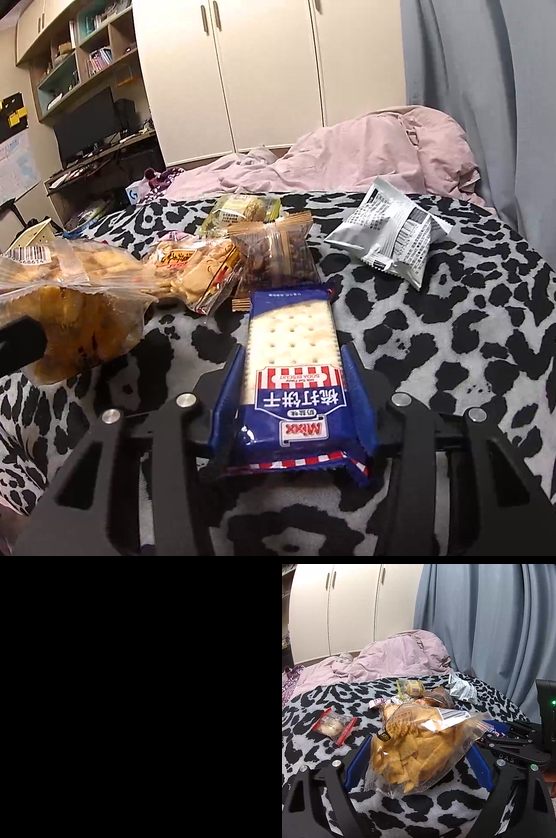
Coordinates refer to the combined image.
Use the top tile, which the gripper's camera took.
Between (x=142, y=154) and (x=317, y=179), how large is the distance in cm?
116.4

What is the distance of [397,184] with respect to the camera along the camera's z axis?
1.816 feet

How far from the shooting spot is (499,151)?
411mm

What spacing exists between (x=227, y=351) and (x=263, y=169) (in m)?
0.79

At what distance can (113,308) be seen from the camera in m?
0.13

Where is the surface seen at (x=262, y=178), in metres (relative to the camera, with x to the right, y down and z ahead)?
(-0.049, -0.294, 0.743)

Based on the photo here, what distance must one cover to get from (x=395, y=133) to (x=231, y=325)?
0.78 meters

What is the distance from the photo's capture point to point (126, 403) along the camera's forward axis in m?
0.14

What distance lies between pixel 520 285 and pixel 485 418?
0.17 metres

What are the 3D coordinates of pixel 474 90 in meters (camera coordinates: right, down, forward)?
(0.519, -0.515, 0.418)

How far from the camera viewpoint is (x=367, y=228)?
182 mm

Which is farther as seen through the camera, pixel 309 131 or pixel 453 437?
pixel 309 131

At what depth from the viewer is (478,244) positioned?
195mm

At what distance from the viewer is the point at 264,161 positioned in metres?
1.03

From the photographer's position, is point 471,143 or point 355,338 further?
point 471,143

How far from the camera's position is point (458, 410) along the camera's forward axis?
0.10 m

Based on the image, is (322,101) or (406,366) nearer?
(406,366)
